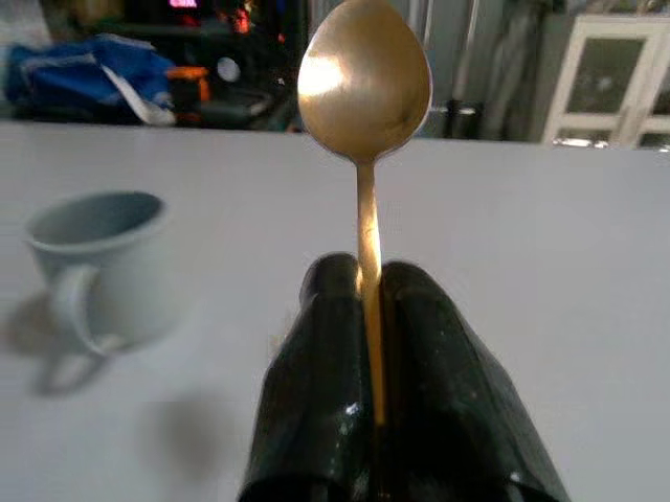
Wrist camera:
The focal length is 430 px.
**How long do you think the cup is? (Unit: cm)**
10.4

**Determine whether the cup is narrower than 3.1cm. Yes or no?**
No.

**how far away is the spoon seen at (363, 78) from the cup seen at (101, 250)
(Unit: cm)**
16.9

